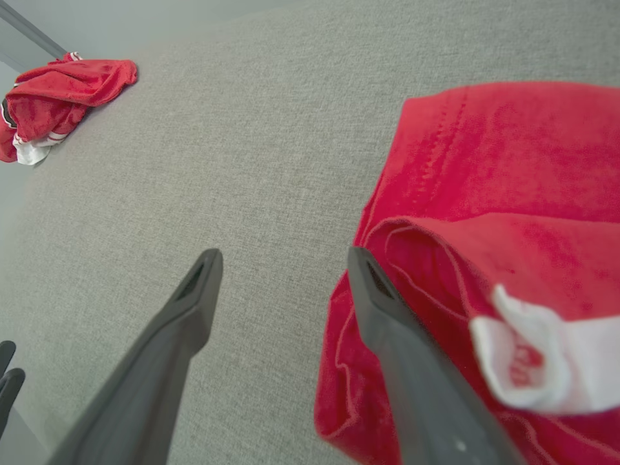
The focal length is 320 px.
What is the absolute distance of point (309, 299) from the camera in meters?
0.179

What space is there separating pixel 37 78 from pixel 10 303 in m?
0.281

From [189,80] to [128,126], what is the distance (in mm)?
89

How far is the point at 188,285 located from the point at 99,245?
0.832 feet

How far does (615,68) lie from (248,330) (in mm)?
235

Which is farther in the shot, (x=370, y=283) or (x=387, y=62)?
(x=387, y=62)

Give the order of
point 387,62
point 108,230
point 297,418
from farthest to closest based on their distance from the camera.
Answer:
point 108,230 → point 387,62 → point 297,418

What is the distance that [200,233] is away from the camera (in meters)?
0.229

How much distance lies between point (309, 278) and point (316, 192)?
54 millimetres

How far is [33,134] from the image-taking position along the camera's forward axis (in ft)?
1.215

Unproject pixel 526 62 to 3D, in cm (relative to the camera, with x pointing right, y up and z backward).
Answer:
(11.8, 9.3, -18.3)

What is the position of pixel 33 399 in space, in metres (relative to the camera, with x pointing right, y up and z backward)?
(-0.269, -0.164, -0.274)

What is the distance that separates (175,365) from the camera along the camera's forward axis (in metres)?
0.067

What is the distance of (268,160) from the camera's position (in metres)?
0.227

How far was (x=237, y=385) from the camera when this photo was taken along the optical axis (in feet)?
0.594

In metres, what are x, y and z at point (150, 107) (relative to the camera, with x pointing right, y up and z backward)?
(-0.173, 0.136, -0.326)

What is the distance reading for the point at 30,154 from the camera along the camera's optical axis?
1.390 ft

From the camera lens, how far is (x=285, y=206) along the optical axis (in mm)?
207

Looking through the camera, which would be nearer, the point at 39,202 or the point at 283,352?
the point at 283,352

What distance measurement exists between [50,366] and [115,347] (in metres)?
0.107

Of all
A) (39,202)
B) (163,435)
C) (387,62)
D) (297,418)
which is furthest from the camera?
(39,202)

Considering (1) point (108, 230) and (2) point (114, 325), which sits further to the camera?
(1) point (108, 230)

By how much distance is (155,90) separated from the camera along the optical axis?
33.7cm
